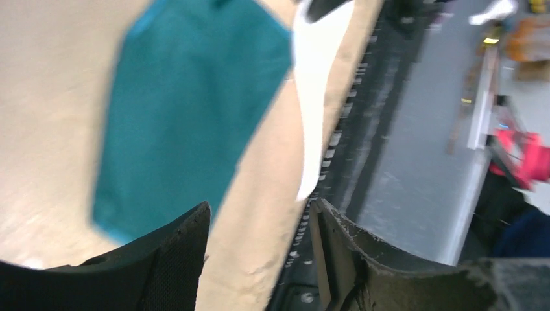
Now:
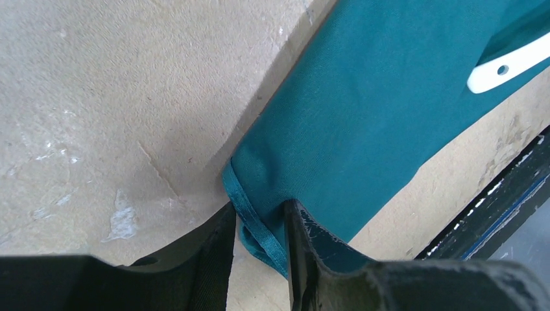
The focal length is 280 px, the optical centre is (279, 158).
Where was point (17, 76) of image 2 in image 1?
out of view
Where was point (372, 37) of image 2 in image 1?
[144, 102]
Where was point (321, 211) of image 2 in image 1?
[176, 213]
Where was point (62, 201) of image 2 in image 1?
out of view
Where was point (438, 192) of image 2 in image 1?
[286, 162]
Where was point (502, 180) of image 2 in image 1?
[340, 131]
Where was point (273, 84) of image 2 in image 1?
[100, 154]
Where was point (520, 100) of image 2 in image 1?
[311, 78]
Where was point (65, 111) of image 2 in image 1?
out of view
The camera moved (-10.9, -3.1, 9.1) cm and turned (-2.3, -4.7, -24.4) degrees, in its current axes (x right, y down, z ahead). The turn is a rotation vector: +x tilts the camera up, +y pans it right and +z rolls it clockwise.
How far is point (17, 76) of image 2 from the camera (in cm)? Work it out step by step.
Same point in image 1: out of view, so can't triangulate
Depth ≈ 10.1 cm
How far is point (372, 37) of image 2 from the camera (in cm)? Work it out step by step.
Same point in image 1: (144, 102)
Lens distortion: small
With the camera's turn undone = (144, 102) rotated by (2.3, 4.7, 24.4) degrees = (206, 47)
Parallax in x = 206 − 372 = -166 px
Pixels from centre = 206 − 279 = -73 px
Depth = (focal length × move right − pixels from centre × move ahead) / parallax = (280 × (-10.9) − (-73) × 9.1) / (-166) = (-3052 − (-664.3)) / (-166) = -2387.7 / (-166) = 14.4 cm
